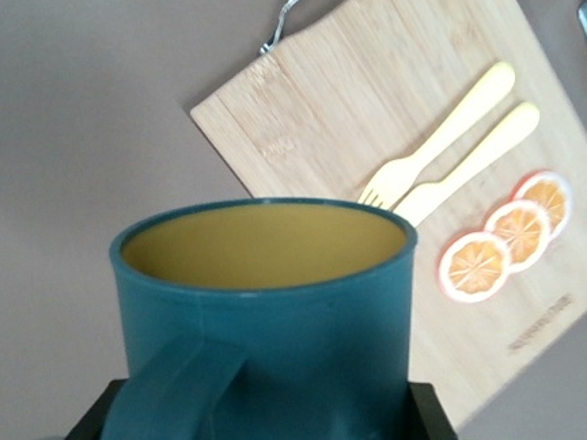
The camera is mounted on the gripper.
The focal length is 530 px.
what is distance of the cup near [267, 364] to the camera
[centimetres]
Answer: About 10.4 centimetres.
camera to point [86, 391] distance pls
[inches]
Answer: About 14.3 inches.
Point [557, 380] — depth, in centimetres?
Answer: About 46.9 centimetres.
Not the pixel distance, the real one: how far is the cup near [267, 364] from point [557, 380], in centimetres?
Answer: About 45.5 centimetres.
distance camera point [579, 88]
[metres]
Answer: About 0.419 metres.
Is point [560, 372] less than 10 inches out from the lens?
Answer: No.
